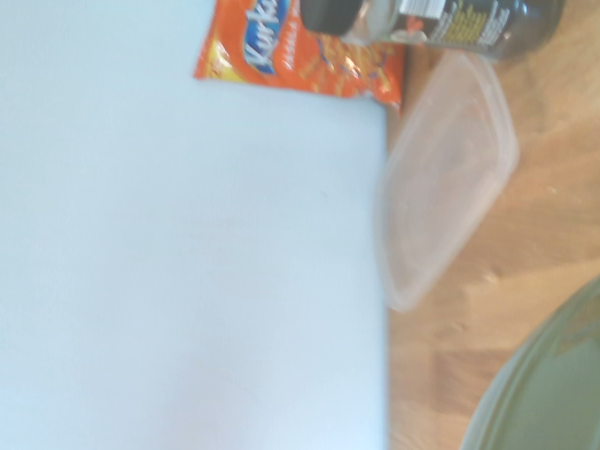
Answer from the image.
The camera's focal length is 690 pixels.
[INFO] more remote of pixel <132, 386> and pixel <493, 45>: pixel <132, 386>
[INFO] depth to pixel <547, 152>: 43.4 cm
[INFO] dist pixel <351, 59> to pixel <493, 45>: 22.9 cm
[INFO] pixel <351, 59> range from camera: 65.3 cm
